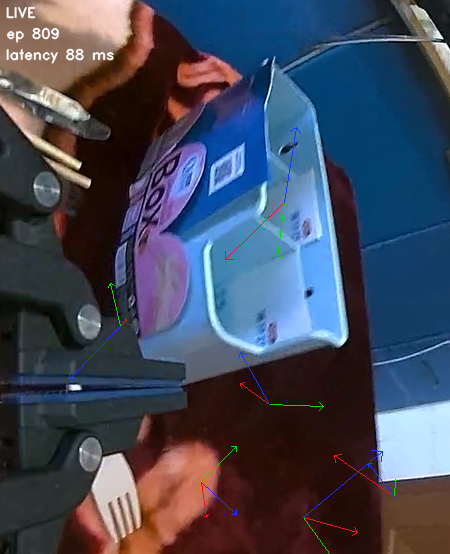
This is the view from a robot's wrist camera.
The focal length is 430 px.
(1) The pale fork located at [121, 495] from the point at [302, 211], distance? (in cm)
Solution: ~19.1 centimetres.
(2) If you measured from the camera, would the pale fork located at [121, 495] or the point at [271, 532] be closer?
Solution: The pale fork located at [121, 495].
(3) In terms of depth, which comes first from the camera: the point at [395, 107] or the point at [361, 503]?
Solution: The point at [361, 503].
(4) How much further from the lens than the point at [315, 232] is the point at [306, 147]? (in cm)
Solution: ~4.2 centimetres.
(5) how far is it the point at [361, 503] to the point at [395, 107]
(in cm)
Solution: ~69.1 centimetres.
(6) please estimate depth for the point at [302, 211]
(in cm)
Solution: ~25.8 centimetres.
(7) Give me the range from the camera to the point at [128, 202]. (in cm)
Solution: ~28.0 centimetres.
